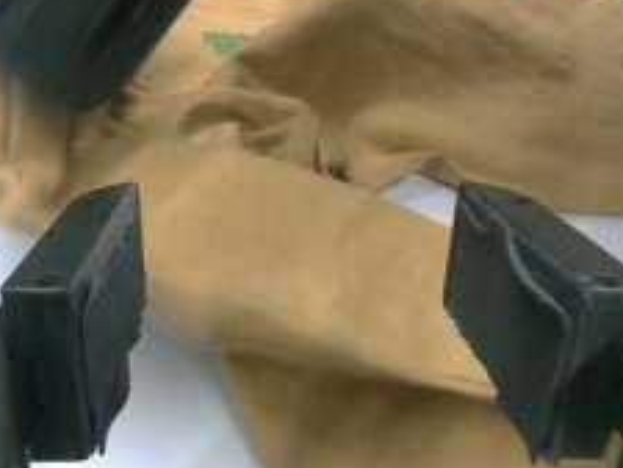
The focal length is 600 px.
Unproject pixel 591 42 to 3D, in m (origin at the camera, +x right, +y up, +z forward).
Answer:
(0.133, 0.092, 0.303)

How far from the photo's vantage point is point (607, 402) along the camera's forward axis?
0.08 m

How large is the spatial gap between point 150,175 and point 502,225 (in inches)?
3.64

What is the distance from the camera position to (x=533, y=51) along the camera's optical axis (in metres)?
0.28

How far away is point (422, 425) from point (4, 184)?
129 mm

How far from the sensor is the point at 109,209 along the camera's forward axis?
0.09 m

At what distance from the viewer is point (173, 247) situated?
0.485 ft

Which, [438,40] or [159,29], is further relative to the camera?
[438,40]

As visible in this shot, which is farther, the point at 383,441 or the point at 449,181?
the point at 449,181

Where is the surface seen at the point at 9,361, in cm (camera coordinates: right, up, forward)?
(-3.6, -1.5, 6.8)

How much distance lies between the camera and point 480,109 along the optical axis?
0.26 meters

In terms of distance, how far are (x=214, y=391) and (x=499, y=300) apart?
10.3 centimetres

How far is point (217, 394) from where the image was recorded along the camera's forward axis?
0.17 m

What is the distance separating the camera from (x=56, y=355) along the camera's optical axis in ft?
0.23

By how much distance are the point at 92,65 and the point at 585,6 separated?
0.28m

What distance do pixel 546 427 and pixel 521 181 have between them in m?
0.17

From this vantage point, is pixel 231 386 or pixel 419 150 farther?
pixel 419 150

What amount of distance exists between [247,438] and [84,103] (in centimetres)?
10.1

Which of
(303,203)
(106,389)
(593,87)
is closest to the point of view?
(106,389)

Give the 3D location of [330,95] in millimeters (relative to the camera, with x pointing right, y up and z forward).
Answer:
(7, 53, 234)

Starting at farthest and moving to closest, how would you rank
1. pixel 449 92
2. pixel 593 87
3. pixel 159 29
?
pixel 593 87 > pixel 449 92 > pixel 159 29

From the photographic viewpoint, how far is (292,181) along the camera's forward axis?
170 millimetres

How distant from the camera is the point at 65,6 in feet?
0.34
